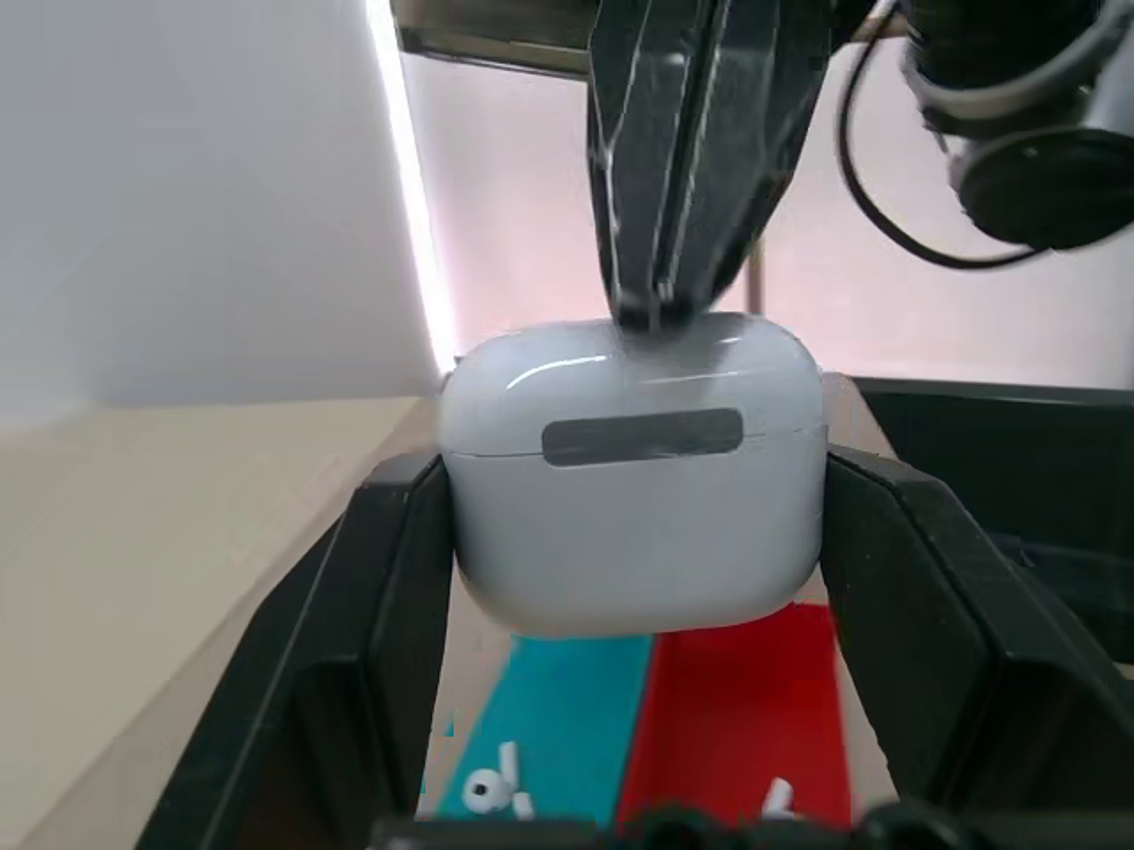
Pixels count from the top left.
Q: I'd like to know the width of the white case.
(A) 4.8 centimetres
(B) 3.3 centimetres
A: A
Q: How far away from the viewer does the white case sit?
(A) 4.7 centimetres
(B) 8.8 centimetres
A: B
